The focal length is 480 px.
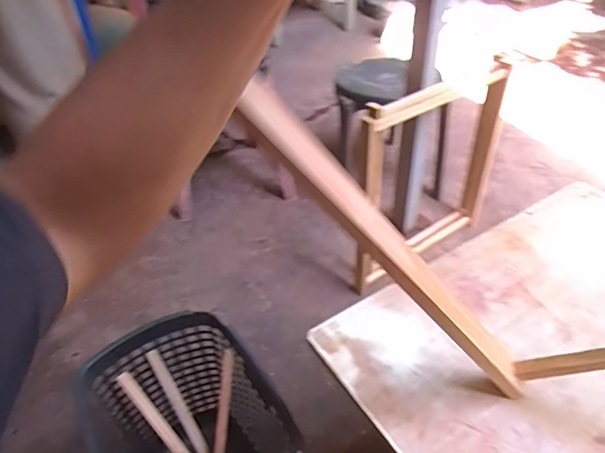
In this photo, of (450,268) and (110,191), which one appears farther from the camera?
(450,268)

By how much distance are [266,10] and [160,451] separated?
1.160 m

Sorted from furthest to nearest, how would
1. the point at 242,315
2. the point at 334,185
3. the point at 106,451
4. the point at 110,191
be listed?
the point at 242,315
the point at 106,451
the point at 334,185
the point at 110,191

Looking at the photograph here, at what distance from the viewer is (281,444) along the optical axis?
1098mm

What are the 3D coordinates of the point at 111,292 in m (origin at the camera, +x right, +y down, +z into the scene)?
(-0.636, 0.221, 1.584)

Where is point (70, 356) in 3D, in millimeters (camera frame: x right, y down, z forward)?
(-687, 386, 1409)

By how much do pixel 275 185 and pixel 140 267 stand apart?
0.657m

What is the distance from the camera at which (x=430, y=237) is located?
1.683 meters

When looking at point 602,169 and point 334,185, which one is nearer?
point 334,185

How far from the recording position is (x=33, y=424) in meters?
1.290

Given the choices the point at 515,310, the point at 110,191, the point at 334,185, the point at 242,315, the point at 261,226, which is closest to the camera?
the point at 110,191

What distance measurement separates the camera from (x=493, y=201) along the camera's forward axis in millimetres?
1957

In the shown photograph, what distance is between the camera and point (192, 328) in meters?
1.017

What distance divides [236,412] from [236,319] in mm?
355

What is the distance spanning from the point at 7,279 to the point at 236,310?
4.065 ft

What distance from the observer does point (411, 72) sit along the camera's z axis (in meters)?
1.372

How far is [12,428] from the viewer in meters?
1.248

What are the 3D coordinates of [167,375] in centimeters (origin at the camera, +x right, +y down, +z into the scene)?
(-30.1, 33.2, 105.9)

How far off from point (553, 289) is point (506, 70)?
0.903m

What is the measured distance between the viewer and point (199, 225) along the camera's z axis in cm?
184.4

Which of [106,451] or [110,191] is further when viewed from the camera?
[106,451]

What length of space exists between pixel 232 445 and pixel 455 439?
658mm

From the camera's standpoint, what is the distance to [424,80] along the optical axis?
53.80 inches
